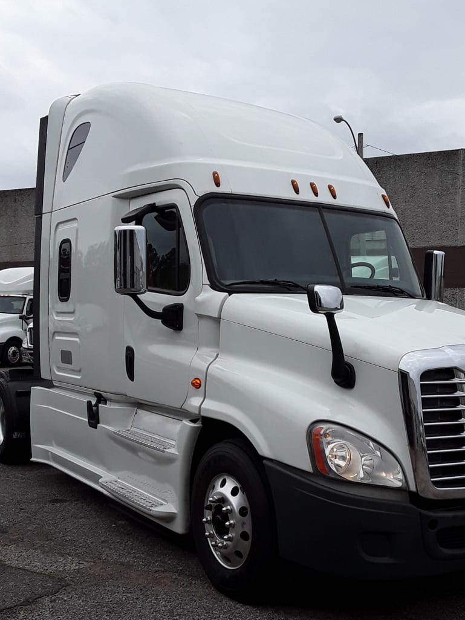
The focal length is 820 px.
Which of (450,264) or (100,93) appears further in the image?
(450,264)

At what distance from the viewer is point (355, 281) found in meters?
5.40

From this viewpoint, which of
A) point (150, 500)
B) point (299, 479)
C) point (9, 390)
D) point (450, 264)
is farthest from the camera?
point (450, 264)

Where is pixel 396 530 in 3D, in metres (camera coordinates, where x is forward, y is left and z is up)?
(3.88, -0.79, -1.06)

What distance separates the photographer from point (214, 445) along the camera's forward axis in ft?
15.8

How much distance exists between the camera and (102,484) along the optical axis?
19.8ft

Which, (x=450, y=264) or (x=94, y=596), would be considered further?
(x=450, y=264)

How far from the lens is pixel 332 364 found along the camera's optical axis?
4.21 m

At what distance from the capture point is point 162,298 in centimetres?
545

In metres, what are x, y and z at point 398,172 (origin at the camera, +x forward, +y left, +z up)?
(27.38, -5.49, 4.54)

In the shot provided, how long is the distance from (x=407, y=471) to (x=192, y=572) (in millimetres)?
1788

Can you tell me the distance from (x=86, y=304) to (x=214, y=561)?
2676mm

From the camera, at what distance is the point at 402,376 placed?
399cm

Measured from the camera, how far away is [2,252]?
35496 millimetres

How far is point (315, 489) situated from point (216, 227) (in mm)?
1939

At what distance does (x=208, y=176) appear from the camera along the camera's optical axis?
5.38 metres

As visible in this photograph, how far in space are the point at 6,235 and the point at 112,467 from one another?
101ft

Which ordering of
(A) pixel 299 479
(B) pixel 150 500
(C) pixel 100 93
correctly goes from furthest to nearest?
(C) pixel 100 93 > (B) pixel 150 500 > (A) pixel 299 479

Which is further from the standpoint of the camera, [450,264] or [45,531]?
[450,264]

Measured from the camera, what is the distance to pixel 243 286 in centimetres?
507

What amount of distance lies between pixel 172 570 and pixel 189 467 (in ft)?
2.24

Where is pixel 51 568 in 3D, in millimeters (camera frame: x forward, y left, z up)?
(5113, 1148, -1638)

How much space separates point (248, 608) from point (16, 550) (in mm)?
1912
